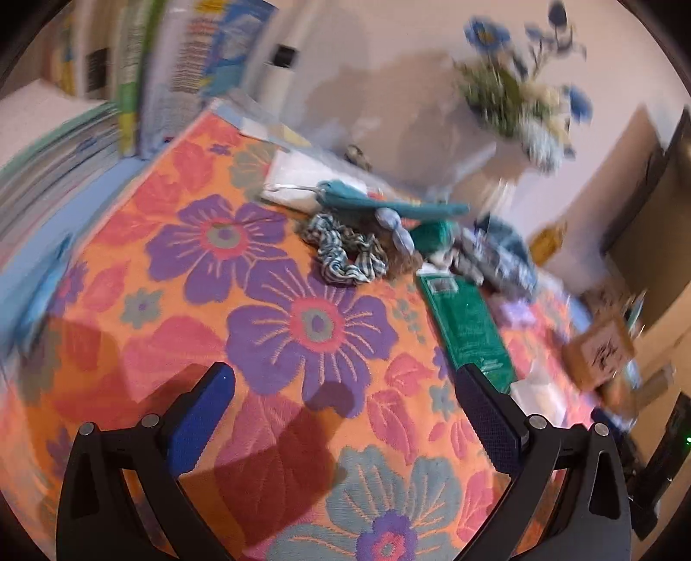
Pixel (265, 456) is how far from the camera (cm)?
10.4 centimetres
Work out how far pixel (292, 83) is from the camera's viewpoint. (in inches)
12.4 inches
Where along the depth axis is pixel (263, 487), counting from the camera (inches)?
3.7 inches
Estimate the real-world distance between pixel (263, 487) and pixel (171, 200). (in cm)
20.7 centimetres
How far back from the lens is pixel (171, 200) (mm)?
173 millimetres
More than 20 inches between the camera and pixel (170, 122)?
no
